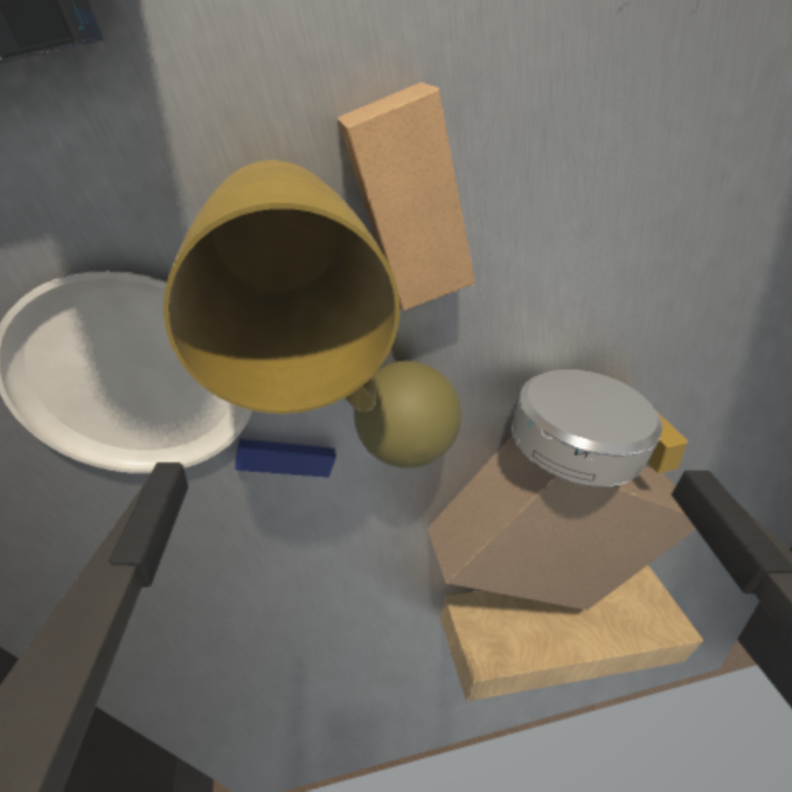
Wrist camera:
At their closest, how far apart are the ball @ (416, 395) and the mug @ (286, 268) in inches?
0.7 inches
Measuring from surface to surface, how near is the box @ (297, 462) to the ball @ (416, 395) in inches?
1.5 inches
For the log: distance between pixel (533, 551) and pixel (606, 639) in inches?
7.1 inches
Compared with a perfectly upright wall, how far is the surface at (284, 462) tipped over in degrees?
90°
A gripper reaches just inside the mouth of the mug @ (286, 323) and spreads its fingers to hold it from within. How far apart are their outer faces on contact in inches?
3.2 inches
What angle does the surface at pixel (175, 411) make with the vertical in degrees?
90°
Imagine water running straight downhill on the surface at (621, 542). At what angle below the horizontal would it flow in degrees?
0°
